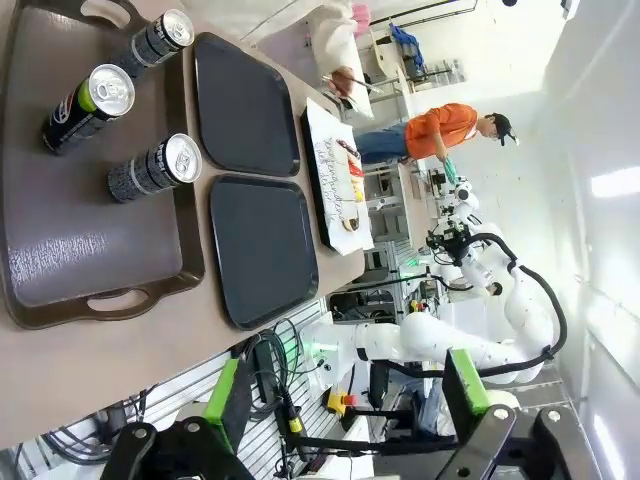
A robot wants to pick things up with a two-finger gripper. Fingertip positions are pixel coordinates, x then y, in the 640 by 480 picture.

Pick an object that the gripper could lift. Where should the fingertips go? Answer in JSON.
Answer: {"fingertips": [[153, 133], [176, 197]]}

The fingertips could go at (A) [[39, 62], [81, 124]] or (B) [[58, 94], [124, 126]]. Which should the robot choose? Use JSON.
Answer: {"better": "B", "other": "finger_hits_object"}

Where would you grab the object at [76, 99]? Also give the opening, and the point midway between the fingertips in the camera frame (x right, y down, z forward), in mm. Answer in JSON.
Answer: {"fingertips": [[75, 72], [115, 132]], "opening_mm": 74, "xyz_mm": [-209, -132, 273]}

